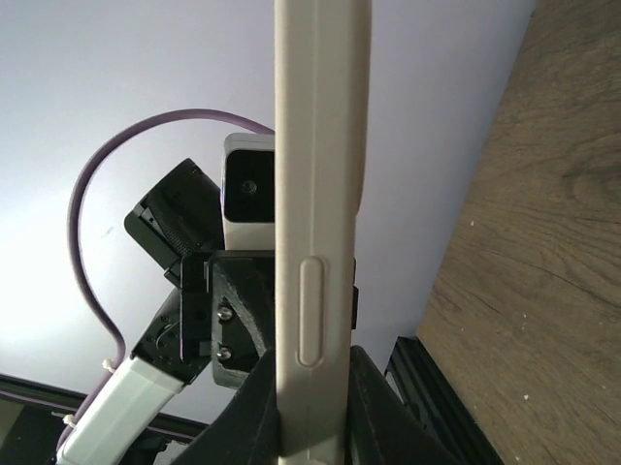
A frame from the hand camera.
Of the surface at x=116, y=153 and the surface at x=556, y=281, which is a longer way from the camera?
surface at x=116, y=153
Can you measure the surface at x=543, y=227 to the surface at x=116, y=153 in mm? A rough figure will do.
618
How much distance separates the camera from the surface at x=372, y=162 in mm? A rough figure will do.
646
Compute the depth of the surface at x=536, y=58 in camera coordinates. Answer in mm. A rough figure will do.
504
Using depth, how far is the surface at x=556, y=281 from the surface at x=536, y=58 in mm? A rough figure will do.
324
What depth does the camera see the surface at x=324, y=430 at in mm? A rough figure will do.
71
